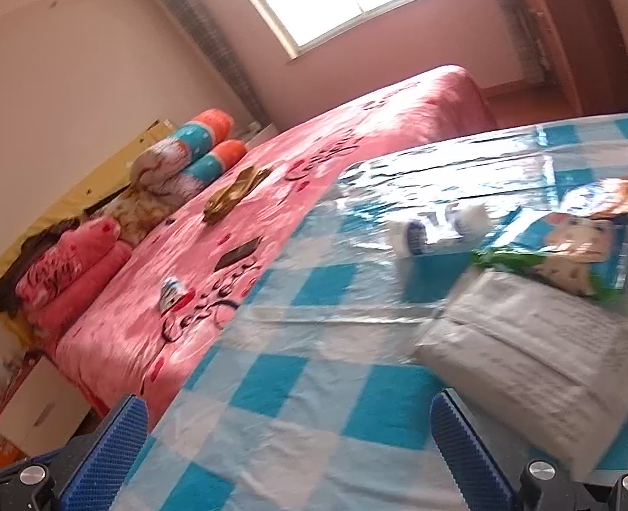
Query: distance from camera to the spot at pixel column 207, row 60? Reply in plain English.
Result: About 291.6 cm from the camera.
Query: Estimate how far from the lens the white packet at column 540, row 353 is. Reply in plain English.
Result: It's 15.7 cm away.
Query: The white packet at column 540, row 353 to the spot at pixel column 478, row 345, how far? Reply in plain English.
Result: Straight line: 3.6 cm.
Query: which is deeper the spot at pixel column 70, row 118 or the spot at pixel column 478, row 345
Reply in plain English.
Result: the spot at pixel column 70, row 118
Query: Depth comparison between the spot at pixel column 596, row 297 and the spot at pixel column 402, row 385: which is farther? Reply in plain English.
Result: My answer is the spot at pixel column 402, row 385.
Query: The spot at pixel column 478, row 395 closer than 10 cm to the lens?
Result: no
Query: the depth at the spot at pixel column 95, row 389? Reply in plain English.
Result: It's 97.8 cm away.
